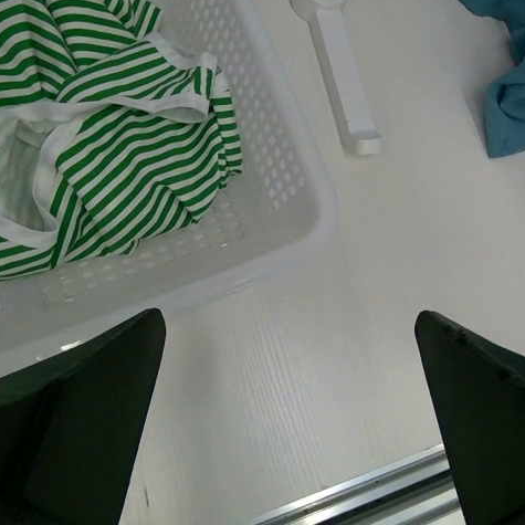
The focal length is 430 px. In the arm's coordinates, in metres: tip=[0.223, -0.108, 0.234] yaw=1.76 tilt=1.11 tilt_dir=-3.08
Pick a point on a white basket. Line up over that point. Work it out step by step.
White basket: at (273, 216)
Spot straight below the gripper: (226, 345)
Gap right in the image ~ 0.029 m
Gap up in the image ~ 0.103 m
Image right, in the arm's axes = (cos(yaw), sin(yaw)) = (cos(1.76), sin(1.76)) = (-0.188, 0.982)
Image up, in the arm's axes = (-sin(yaw), cos(yaw)) = (-0.982, -0.188)
Move = gap right * image right + gap up * image up = 0.029 * (-0.188, 0.982) + 0.103 * (-0.982, -0.188) = (-0.107, 0.009) m
Target = tip + move = (0.223, -0.108) + (-0.107, 0.009) = (0.116, -0.099) m
Length of the move = sqrt((-0.107)**2 + 0.009**2) = 0.107 m
Already lined up (within 0.02 m)? 0.107 >= 0.02, so no
